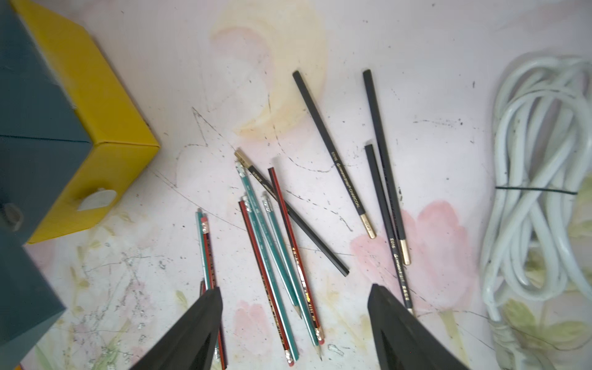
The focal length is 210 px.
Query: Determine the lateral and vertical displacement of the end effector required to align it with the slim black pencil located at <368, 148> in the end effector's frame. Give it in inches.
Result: 2.8 inches to the right; 1.0 inches up
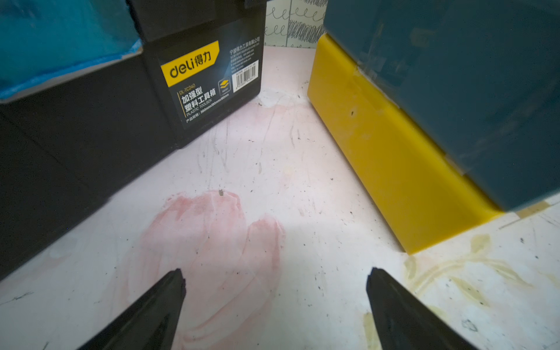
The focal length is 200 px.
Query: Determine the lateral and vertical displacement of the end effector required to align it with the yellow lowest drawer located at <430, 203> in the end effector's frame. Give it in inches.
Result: 4.0 inches to the right; 0.4 inches up
